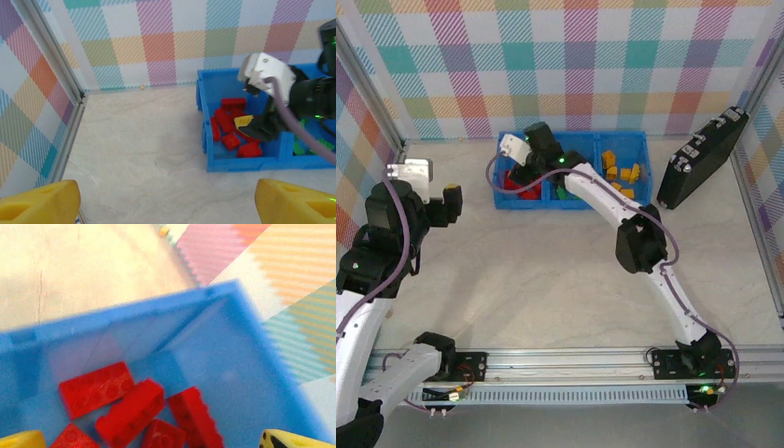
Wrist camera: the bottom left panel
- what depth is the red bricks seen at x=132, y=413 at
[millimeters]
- 213 mm.
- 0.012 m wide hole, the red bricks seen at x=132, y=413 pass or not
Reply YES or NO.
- NO.
